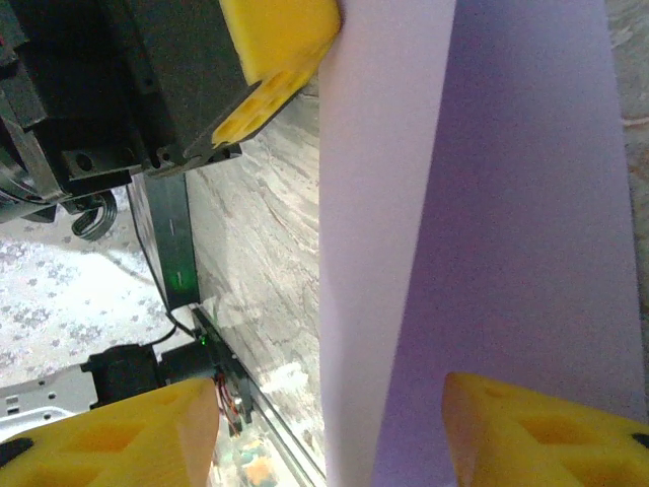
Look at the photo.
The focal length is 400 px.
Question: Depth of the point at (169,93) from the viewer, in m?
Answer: 0.129 m

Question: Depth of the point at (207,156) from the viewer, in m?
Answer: 0.151 m

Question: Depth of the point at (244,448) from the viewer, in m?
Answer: 0.484 m

